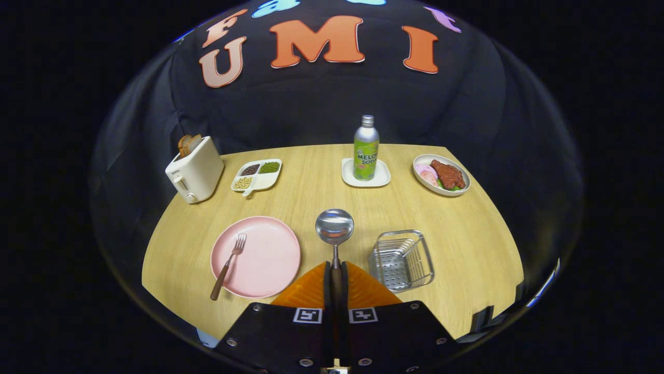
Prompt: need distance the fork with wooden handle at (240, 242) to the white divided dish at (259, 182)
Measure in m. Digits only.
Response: 0.215

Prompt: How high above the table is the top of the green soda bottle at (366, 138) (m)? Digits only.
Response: 0.188

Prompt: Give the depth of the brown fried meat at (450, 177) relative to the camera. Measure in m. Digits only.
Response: 0.402

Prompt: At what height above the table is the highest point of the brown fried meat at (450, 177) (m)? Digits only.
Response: 0.045

